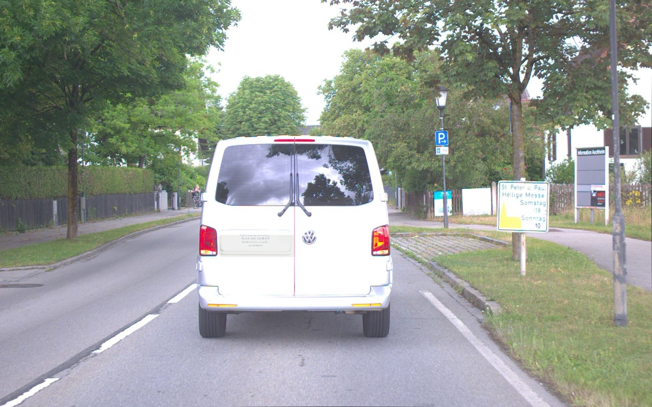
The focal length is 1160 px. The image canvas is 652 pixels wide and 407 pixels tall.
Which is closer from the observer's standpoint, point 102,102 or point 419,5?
point 419,5

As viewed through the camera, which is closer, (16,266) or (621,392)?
(621,392)

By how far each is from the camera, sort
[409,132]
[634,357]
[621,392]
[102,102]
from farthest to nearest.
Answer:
[409,132] → [102,102] → [634,357] → [621,392]

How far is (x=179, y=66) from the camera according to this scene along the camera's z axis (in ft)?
103

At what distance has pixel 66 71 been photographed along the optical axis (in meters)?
29.2

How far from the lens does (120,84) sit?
99.0 feet

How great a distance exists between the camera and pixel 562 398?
27.4ft

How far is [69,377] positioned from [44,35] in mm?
12271

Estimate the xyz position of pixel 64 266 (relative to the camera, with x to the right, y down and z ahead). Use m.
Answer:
(-5.17, 1.32, 23.20)

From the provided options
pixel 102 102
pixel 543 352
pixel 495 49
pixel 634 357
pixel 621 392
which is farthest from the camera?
pixel 102 102

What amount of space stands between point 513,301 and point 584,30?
19.6 feet

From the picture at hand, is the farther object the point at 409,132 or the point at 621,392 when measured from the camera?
the point at 409,132

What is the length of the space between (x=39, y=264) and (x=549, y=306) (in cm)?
1253

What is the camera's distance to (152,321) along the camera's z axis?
42.2 ft

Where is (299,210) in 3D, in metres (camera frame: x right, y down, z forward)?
(-0.21, 0.09, 10.31)

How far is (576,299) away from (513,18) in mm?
5071

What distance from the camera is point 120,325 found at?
12546mm

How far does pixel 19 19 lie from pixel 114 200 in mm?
31286

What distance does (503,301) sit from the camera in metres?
13.9

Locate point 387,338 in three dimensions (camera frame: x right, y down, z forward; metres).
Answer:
(0.59, 1.29, 10.78)

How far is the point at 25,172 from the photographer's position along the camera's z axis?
124ft

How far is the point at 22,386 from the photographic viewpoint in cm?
882

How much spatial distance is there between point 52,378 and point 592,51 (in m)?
13.7
